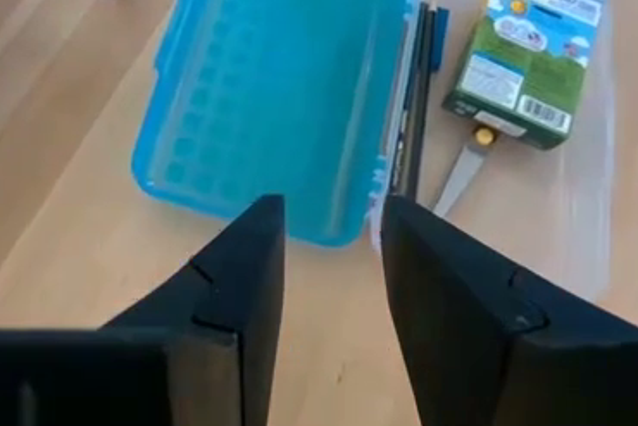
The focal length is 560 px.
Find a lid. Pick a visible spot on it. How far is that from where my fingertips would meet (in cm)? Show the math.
Where the fingertips would meet: at (332, 230), depth ≈ 11.0 cm
Lid: at (275, 128), depth ≈ 35.4 cm
Ahead = object depth - fingertip depth = 35.4 - 11.0 = 24.4 cm
Right of the fingertips ≈ -1.4 cm
Down from the fingertips ≈ -2.2 cm
Total distance = sqrt(ahead^2 + right^2 + down^2) = sqrt(24.4^2 + (-1.4)^2 + (-2.2)^2) = 24.5 cm
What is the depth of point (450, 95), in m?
0.346
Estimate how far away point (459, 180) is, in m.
0.355
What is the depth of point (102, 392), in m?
0.035
